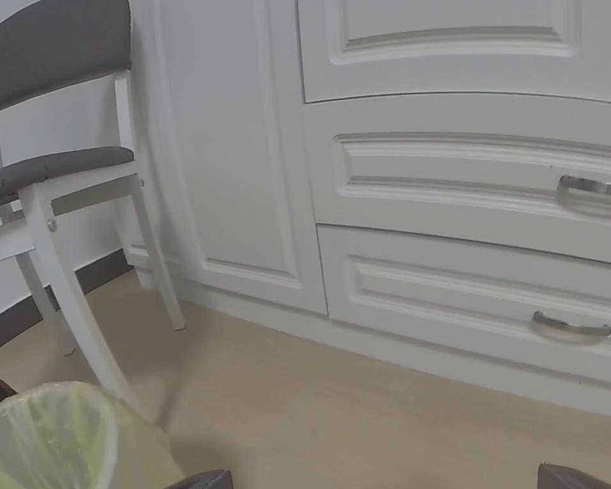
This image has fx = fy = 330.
The distance between the camera and the spot at (126, 432) comes out to 0.221 m.
Looking through the camera, the spot at (390, 416) is about 0.457 m away.
The estimated distance from the spot at (509, 17) to the spot at (513, 76) is 0.068 m.
Between the spot at (241, 221) and the spot at (513, 76), the nearer to the camera turns out to be the spot at (513, 76).
Looking at the spot at (510, 266) and the spot at (509, 17), the camera sits closer to the spot at (509, 17).
Looking through the camera, the spot at (453, 86) is about 0.353 m away.
The Euclidean distance from the spot at (126, 432) to the spot at (241, 221) measures 0.473 m.
From the spot at (453, 86) to the spot at (510, 266) it is 0.234 m.
